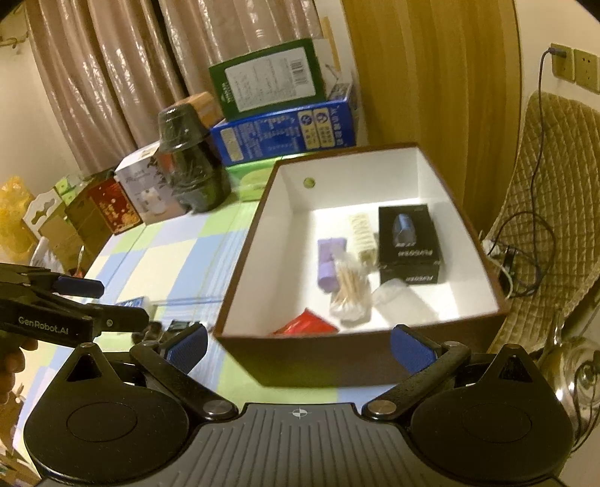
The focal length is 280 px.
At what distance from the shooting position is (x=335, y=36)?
683 mm

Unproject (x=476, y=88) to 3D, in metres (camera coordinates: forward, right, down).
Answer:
(0.524, 0.466, -0.447)

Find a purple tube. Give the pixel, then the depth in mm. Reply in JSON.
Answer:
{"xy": [328, 262], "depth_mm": 385}

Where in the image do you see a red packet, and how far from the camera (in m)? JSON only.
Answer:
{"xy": [303, 324], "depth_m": 0.325}

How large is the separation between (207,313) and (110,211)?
469mm

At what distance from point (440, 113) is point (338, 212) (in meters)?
0.43

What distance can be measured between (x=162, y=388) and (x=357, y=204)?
1.572 feet

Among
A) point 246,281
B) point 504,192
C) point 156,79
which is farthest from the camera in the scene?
point 156,79

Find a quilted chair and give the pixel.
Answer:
(551, 209)

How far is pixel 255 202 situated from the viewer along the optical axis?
60.2 centimetres

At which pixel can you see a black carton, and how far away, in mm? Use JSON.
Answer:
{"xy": [406, 244], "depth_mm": 345}

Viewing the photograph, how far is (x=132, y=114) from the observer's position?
1237 mm

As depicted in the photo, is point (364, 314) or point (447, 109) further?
point (447, 109)

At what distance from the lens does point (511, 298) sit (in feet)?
1.92

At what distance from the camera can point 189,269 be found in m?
0.49

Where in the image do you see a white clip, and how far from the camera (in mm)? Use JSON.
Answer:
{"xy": [362, 233], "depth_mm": 384}

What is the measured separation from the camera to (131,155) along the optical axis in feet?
1.92

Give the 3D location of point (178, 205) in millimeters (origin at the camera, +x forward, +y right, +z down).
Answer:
(628, -289, -128)

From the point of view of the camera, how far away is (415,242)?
342 millimetres

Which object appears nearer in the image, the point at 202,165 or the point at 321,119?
the point at 321,119

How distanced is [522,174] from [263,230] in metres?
0.69

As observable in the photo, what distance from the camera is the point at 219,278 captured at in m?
0.45
